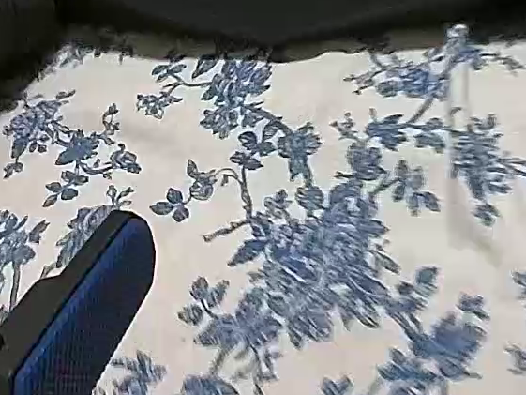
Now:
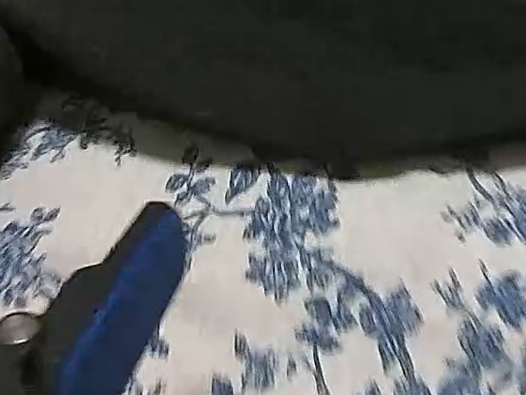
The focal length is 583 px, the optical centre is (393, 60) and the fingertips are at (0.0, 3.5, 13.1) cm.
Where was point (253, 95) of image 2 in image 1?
[217, 8]
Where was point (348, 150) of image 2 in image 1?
[280, 40]
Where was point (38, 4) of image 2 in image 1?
out of view
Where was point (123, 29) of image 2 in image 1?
out of view
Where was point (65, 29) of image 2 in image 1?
out of view
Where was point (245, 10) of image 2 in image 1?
out of view
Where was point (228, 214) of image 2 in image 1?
[193, 85]
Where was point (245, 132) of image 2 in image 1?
[212, 31]
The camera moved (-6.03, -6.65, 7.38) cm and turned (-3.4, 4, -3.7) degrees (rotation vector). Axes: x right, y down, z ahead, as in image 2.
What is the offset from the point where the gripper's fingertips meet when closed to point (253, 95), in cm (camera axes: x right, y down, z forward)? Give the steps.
Same point in image 1: (217, 8)
Lens distortion: small
Without the rotation = (217, 8) rotated by (3.4, -4, 3.7) degrees = (175, -42)
Disparity in y = -42 − 95 = -137 px
Pixels from centre = -42 − 60 = -102 px
Depth = (focal length × move down − pixels from centre × move ahead) / disparity = (583 × (-6.65) − (-102) × 7.38) / (-137) = (-3876.95 − (-752.76)) / (-137) = -3124.19 / (-137) = 22.8 cm
Right of the camera = (x − centre x) × depth / focal length = (253 − 393) × 22.8 / 583 = -5.5 cm
Down from the camera = (y − centre y) × depth / focal length = (95 − 60) × 22.8 / 583 = 1.4 cm
From the fingertips = (right, down, depth) − fingertips = (-5.5, 1.4, 22.8) − (0.0, 3.5, 13.1) = (-5.5, -2.1, 9.7) cm
Would closing now pinch that exact spot? no
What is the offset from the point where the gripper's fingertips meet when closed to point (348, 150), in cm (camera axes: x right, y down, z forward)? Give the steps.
Same point in image 1: (280, 40)
Lens distortion: small
Without the rotation = (280, 40) rotated by (3.4, -4, 3.7) degrees = (239, -4)
Disparity in y = -4 − 150 = -154 px
Pixels from centre = -4 − 60 = -64 px
Depth = (focal length × move down − pixels from centre × move ahead) / disparity = (583 × (-6.65) − (-64) × 7.38) / (-154) = (-3876.95 − (-472.32)) / (-154) = -3404.63 / (-154) = 22.1 cm
Right of the camera = (x − centre x) × depth / focal length = (348 − 393) × 22.1 / 583 = -1.7 cm
Down from the camera = (y − centre y) × depth / focal length = (150 − 60) × 22.1 / 583 = 3.4 cm
From the fingertips = (right, down, depth) − fingertips = (-1.7, 3.4, 22.1) − (0.0, 3.5, 13.1) = (-1.7, -0.1, 9.0) cm
Would closing now pinch that exact spot? no
